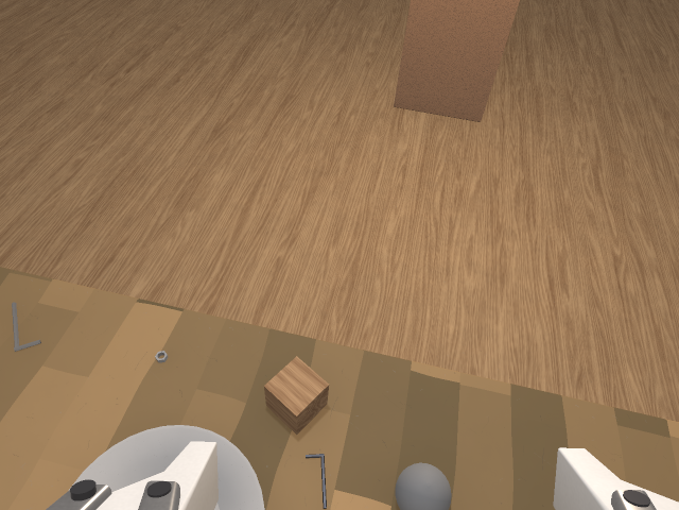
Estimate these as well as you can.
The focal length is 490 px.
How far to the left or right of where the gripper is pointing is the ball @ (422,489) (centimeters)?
4.6 centimeters right
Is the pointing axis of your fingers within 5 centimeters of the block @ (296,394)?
no
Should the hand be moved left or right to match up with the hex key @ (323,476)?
left
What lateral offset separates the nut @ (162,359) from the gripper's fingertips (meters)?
0.182 meters left
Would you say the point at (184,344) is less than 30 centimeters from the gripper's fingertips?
no
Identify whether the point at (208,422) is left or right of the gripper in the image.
left
